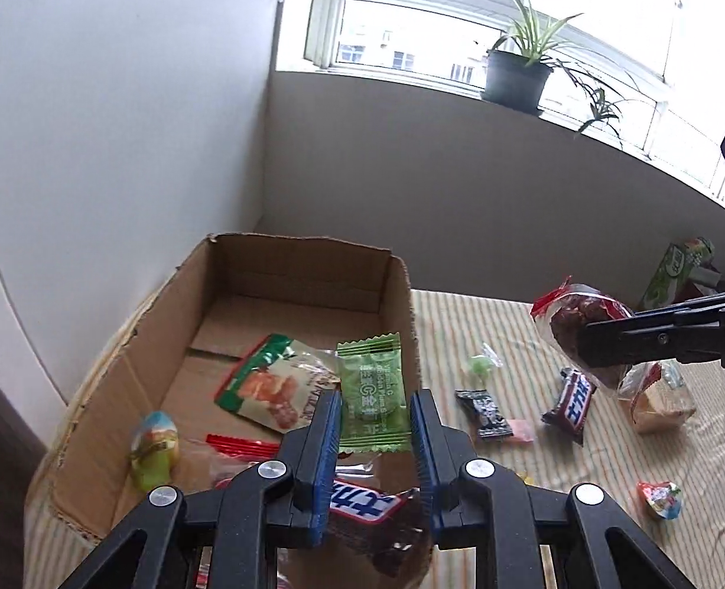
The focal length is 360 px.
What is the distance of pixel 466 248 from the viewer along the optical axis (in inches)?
31.75

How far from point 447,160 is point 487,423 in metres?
0.593

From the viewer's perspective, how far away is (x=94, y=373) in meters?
0.216

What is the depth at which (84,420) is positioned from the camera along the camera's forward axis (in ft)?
0.437

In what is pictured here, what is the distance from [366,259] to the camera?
0.304 metres

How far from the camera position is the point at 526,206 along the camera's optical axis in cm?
74.3

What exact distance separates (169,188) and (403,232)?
54.0cm

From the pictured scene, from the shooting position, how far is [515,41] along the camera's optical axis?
0.555 m

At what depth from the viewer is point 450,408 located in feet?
0.832

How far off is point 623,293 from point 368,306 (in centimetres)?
94.8

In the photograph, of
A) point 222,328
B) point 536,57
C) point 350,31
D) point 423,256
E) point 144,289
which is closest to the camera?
point 222,328

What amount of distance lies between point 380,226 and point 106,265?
608mm

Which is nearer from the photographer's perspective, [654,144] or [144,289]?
[144,289]

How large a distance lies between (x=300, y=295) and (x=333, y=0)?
1.307 m

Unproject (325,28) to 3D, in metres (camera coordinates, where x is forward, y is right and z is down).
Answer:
(1.085, -0.146, -0.994)

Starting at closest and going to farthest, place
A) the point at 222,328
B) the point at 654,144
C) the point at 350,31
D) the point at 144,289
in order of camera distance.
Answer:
the point at 222,328 < the point at 144,289 < the point at 350,31 < the point at 654,144

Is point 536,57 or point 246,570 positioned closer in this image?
point 246,570

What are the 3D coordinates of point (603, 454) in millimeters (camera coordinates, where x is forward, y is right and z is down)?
(224, 193, 128)

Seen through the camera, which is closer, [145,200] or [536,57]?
[145,200]

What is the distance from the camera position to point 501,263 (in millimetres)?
829

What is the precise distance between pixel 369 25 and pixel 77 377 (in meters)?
1.474

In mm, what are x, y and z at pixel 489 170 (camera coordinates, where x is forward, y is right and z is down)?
(701, 265, -263)

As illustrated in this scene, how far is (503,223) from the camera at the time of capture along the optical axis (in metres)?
0.770
